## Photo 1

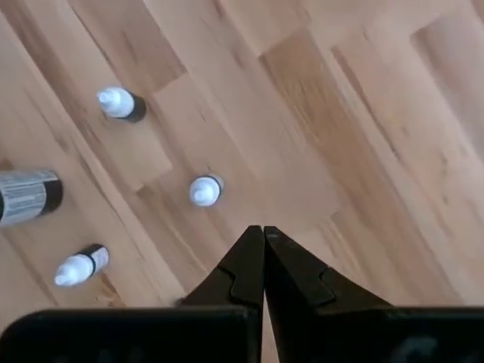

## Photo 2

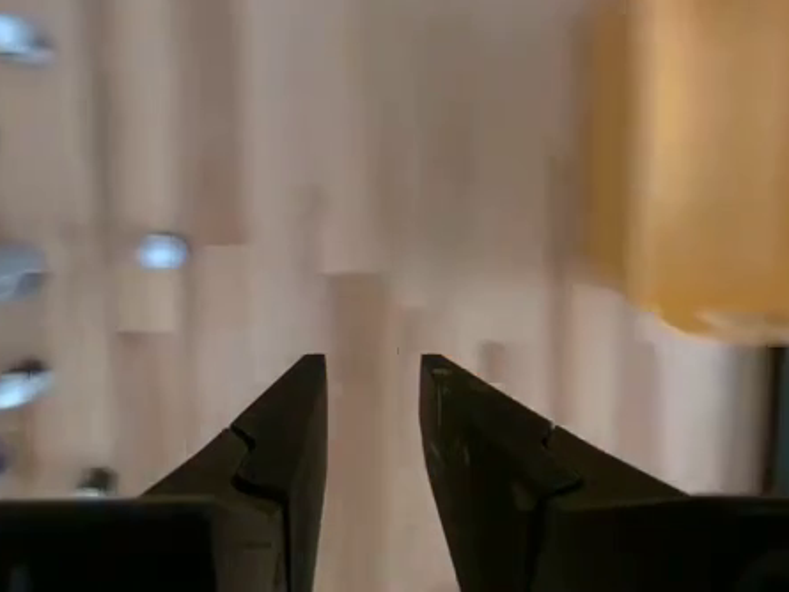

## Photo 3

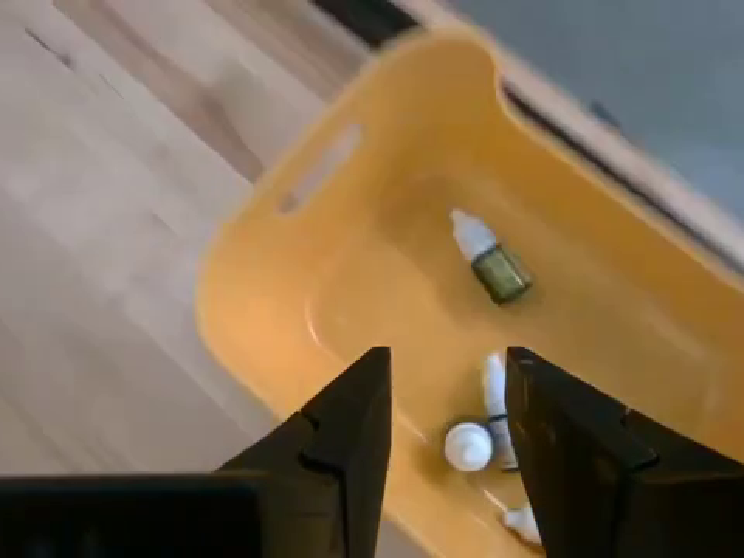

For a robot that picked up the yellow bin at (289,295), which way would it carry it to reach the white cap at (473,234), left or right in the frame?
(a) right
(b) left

(a) right

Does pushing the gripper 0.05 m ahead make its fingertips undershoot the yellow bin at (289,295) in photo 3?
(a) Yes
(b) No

(a) Yes

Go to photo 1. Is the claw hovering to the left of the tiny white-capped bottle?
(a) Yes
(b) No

(b) No

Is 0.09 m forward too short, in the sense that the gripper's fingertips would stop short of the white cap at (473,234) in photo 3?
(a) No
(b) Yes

(b) Yes

